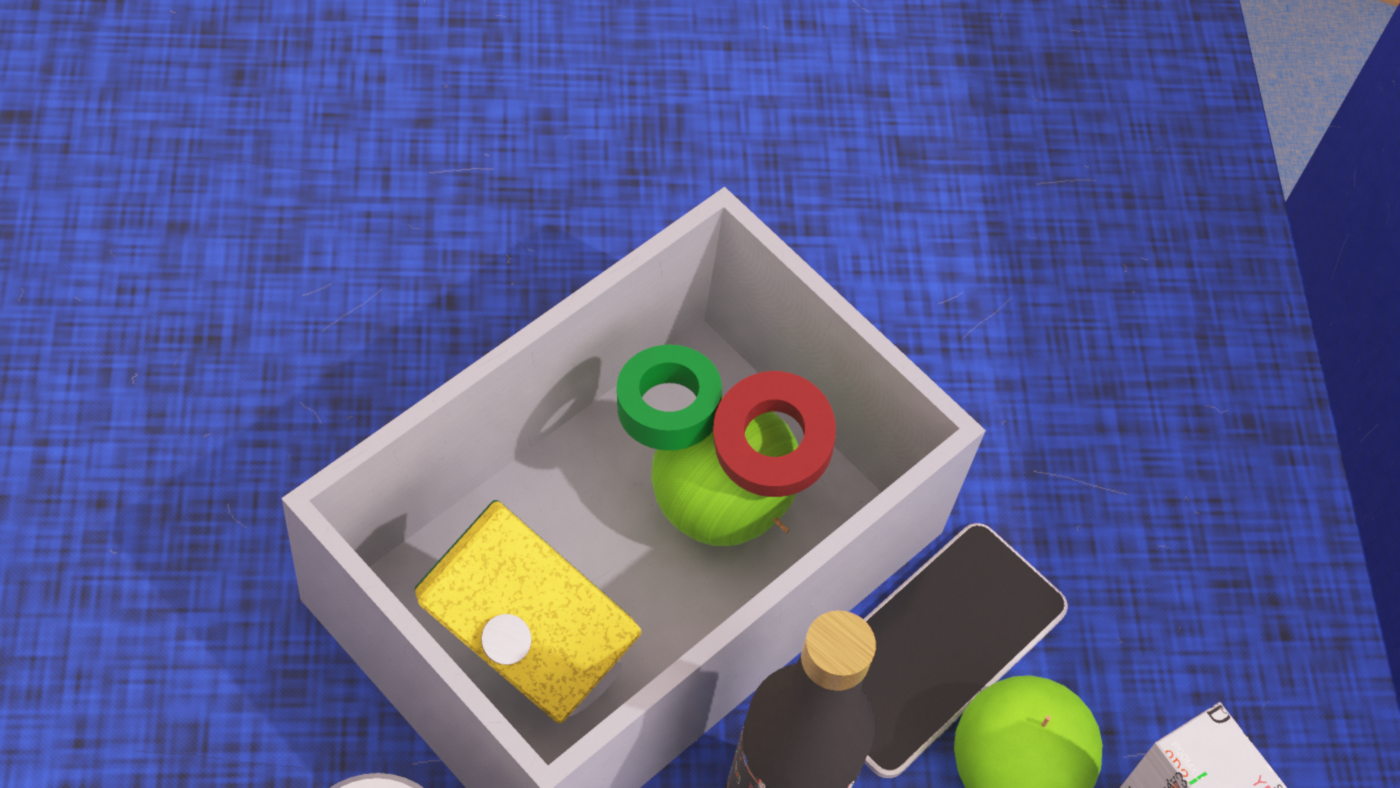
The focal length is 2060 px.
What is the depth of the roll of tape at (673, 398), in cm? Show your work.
True size ≈ 5.5 cm
Opposite edges: (617, 398), (721, 398)
Size in the image = 721 - 617 = 104 px
Distance from the camera = focal length * true size / size in the image = 2060 * 5.5 / 104 = 108.9 cm
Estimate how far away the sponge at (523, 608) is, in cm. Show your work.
True size ≈ 10.1 cm
Opposite edges: (451, 546), (601, 677)
Size in the image = sqrt((601 - 451)^2 + (677 - 546)^2) = 199 px
Distance from the camera = focal length * true size / size in the image = 2060 * 10.1 / 199 = 104.6 cm
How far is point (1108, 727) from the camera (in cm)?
112.3
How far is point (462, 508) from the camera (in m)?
1.151
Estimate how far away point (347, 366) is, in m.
1.194
